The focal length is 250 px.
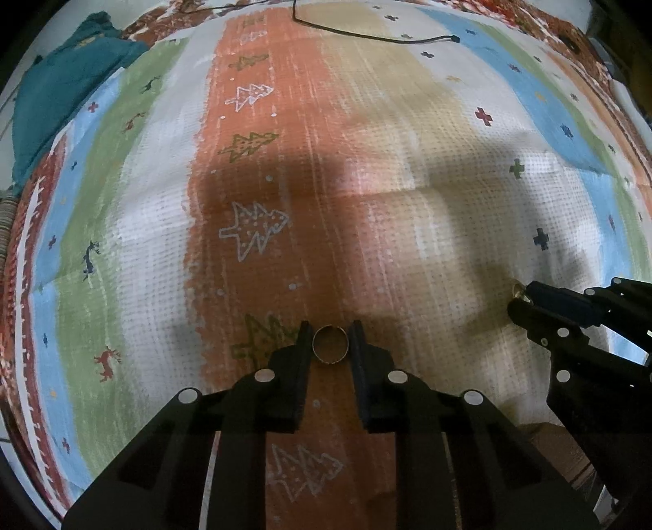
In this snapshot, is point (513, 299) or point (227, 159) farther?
point (227, 159)

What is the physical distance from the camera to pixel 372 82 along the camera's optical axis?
165mm

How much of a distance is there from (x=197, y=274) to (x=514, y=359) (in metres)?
0.192

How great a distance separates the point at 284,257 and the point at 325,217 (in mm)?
31

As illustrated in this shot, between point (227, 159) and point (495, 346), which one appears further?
point (227, 159)

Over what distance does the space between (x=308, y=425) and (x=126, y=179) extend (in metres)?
0.220

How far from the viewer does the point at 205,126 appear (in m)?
0.157

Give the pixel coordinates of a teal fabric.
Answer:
(61, 89)

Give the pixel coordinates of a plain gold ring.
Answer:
(330,345)

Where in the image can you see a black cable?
(366, 34)

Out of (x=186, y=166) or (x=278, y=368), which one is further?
(x=186, y=166)

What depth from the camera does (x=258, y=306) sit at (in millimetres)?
123

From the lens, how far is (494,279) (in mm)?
126

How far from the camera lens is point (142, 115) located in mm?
171

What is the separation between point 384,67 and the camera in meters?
0.172

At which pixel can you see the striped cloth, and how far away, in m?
(366, 162), 0.143 m

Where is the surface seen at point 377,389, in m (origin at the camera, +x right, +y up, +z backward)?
(0.015, -0.038, -0.072)

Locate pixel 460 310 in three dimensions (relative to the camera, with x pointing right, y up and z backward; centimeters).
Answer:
(7.1, -2.3, -12.3)

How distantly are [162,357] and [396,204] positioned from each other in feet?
0.534

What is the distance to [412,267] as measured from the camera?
0.129m

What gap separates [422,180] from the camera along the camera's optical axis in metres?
0.141
